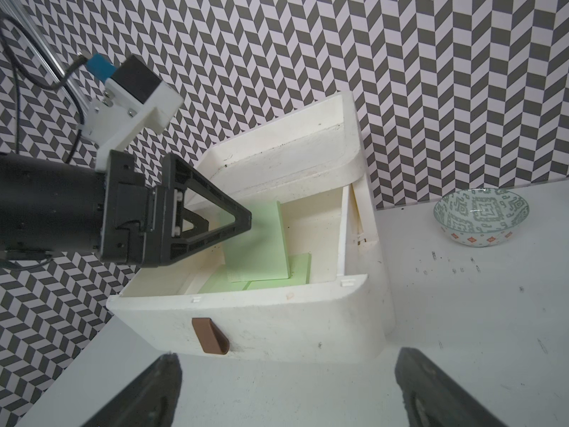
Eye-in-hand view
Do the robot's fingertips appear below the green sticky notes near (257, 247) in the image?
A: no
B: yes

B

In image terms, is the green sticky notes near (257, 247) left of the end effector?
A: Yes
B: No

A

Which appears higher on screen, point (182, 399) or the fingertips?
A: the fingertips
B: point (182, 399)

A

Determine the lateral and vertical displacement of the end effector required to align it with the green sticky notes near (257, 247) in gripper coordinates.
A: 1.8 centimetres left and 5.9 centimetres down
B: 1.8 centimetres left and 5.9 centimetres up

A

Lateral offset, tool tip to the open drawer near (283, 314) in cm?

0.5 centimetres right.

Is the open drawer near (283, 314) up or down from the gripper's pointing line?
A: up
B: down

B

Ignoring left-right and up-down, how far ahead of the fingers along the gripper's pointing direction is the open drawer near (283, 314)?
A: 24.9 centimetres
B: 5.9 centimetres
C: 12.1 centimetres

B

